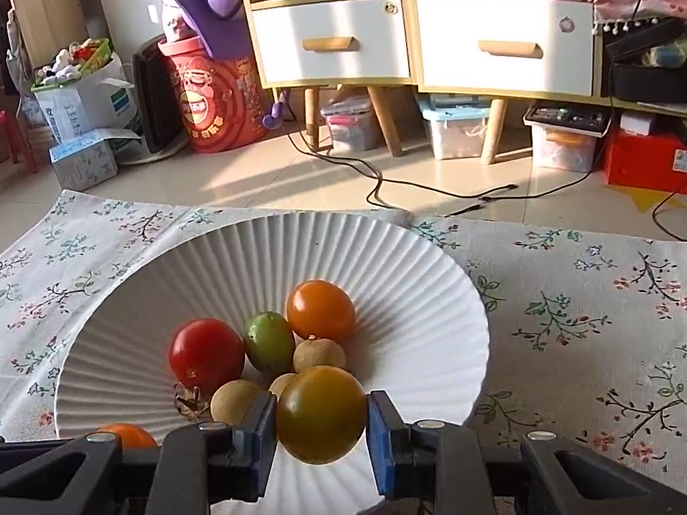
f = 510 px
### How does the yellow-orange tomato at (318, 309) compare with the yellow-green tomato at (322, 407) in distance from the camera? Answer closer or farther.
Farther.

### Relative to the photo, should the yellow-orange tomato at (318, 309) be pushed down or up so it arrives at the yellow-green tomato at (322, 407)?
Down.

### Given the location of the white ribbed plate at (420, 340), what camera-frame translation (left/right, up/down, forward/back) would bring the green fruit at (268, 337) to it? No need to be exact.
7 centimetres to the right / 0 centimetres down / 1 centimetre back.

